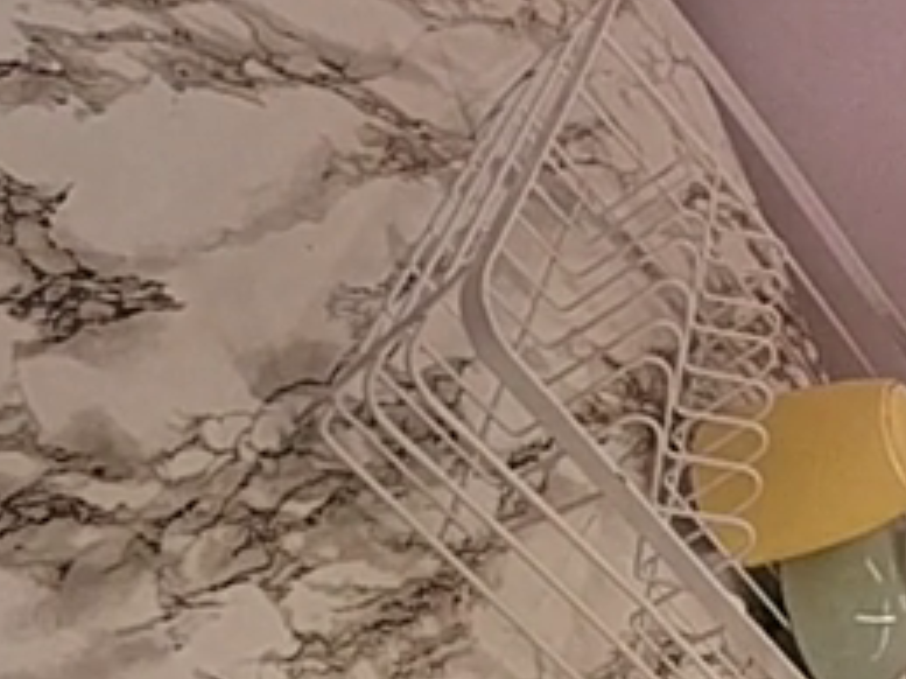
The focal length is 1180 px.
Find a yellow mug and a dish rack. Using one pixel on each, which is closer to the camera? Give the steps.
Yellow mug: at (799, 477), depth ≈ 53.3 cm
Dish rack: at (596, 302), depth ≈ 61.8 cm
Depths: 53.3 < 61.8
Answer: yellow mug
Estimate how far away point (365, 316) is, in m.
0.482
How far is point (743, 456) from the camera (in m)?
0.553
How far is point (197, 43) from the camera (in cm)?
47.6
